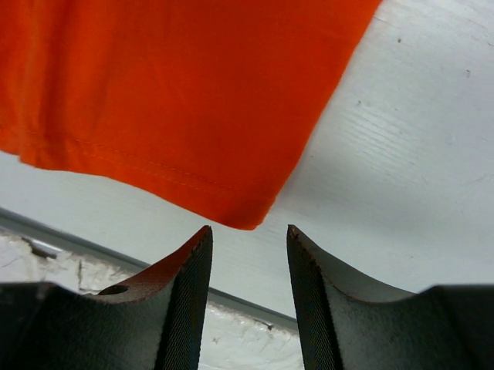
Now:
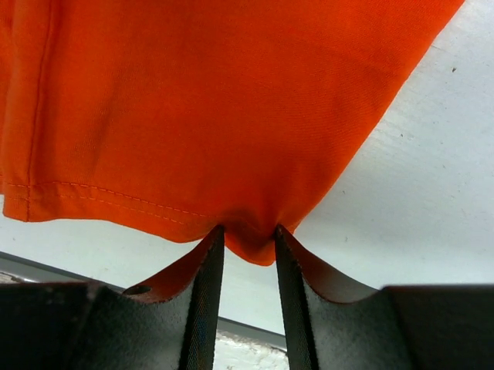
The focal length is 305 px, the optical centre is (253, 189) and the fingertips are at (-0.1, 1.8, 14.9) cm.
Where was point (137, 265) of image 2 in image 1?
[132, 229]
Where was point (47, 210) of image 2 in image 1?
[54, 160]
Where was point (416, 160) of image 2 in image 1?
[375, 126]
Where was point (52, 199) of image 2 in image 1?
[59, 151]
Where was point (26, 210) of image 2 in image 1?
[36, 155]
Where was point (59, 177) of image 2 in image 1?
[66, 133]
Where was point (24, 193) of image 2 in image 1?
[35, 140]
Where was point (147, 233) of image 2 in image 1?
[140, 191]
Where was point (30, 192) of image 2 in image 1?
[40, 140]
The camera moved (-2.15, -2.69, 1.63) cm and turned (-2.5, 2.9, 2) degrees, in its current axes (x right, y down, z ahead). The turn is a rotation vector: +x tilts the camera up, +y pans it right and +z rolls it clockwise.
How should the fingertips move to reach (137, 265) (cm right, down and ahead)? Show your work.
In image 1: (132, 229)
Lens distortion: small
With the camera's turn undone = (132, 229) rotated by (2.5, -2.9, -2) degrees = (116, 221)
Disparity in y = 221 - 265 = -44 px
Pixels from centre = 221 - 189 = 32 px
Depth = (focal length × move down - pixels from centre × move ahead) / disparity = (305 × (-2.69) - 32 × 1.63) / (-44) = (-820.45 - 52.16) / (-44) = -872.61 / (-44) = 19.8 cm
Right of the camera = (x - centre x) × depth / focal length = (137 - 253) × 19.8 / 305 = -7.5 cm
Down from the camera = (y - centre y) × depth / focal length = (265 - 189) × 19.8 / 305 = 4.9 cm
From the fingertips = (right, down, depth) - fingertips = (-7.5, 4.9, 19.8) - (-0.1, 1.8, 14.9) = (-7.4, 3.1, 4.9) cm
Is that point where the fingertips would close? no
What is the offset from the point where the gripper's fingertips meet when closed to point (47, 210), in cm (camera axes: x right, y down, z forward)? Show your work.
In image 1: (54, 160)
Lens distortion: small
With the camera's turn undone = (54, 160) rotated by (2.5, -2.9, -2) degrees = (29, 153)
Disparity in y = 153 - 210 = -57 px
Pixels from centre = 153 - 189 = -36 px
Depth = (focal length × move down - pixels from centre × move ahead) / disparity = (305 × (-2.69) - (-36) × 1.63) / (-57) = (-820.45 - (-58.68)) / (-57) = -761.77 / (-57) = 13.4 cm
Right of the camera ≈ -9.2 cm
Down from the camera ≈ 0.9 cm
From the fingertips = (right, down, depth) - fingertips = (-9.2, 0.9, 13.4) - (-0.1, 1.8, 14.9) = (-9.1, -0.9, -1.5) cm
Is that point where the fingertips would close? no
